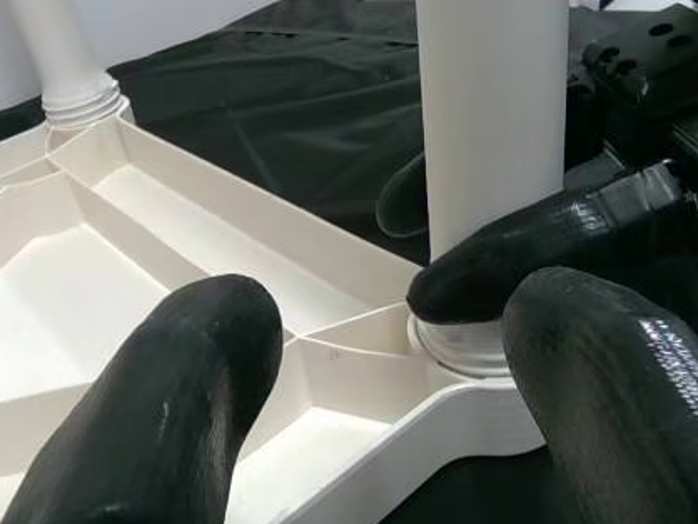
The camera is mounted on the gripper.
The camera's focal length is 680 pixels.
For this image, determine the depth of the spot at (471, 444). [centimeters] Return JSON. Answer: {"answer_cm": 20.0}
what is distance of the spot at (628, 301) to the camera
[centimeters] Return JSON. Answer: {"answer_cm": 7.9}
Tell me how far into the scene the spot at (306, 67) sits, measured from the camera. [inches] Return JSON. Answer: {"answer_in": 20.1}
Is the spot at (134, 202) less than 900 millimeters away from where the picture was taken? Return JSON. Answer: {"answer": true}
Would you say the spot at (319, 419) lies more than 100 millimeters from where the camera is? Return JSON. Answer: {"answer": true}
